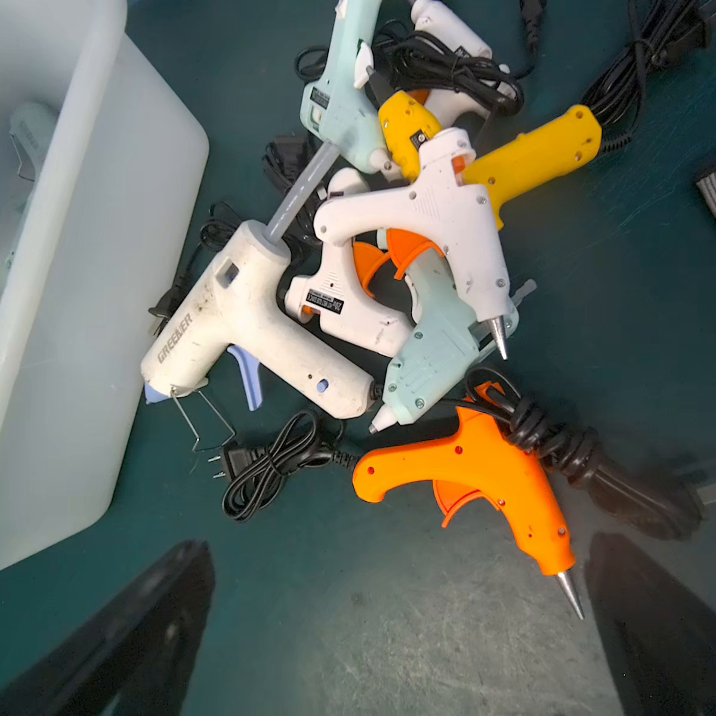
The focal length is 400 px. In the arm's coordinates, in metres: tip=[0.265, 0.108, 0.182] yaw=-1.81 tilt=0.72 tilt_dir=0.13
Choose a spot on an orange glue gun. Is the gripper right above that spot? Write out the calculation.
Orange glue gun: at (473, 466)
Going straight down, the gripper lands at: (472, 481)
Error right in the image: about 0.001 m
Error up in the image: about 0.008 m
Image right, in the arm's axes = (cos(yaw), sin(yaw)) = (cos(-1.81), sin(-1.81)) = (-0.237, -0.972)
Image up, in the arm's axes = (-sin(yaw), cos(yaw)) = (0.972, -0.237)
Move = error right * image right + error up * image up = 0.001 * (-0.237, -0.972) + 0.008 * (0.972, -0.237) = (0.008, -0.003) m
New position = tip + move = (0.265, 0.108) + (0.008, -0.003) = (0.273, 0.105) m
Distance to move = sqrt(0.008^2 + (-0.003)^2) = 0.009 m
Lined up (within 0.02 m)? 0.009 < 0.02, so yes
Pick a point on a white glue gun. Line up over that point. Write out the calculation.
White glue gun: at (227, 311)
Going straight down, the gripper lands at: (472, 481)
Error right in the image: about -0.162 m
Error up in the image: about 0.103 m
Image right, in the arm's axes = (cos(yaw), sin(yaw)) = (cos(-1.81), sin(-1.81)) = (-0.237, -0.972)
Image up, in the arm's axes = (-sin(yaw), cos(yaw)) = (0.972, -0.237)
Move = error right * image right + error up * image up = -0.162 * (-0.237, -0.972) + 0.103 * (0.972, -0.237) = (0.139, 0.133) m
New position = tip + move = (0.265, 0.108) + (0.139, 0.133) = (0.404, 0.241) m
Distance to move = sqrt(0.139^2 + 0.133^2) = 0.192 m
Lined up before moving (within 0.02 m)? 0.192 >= 0.02, so no
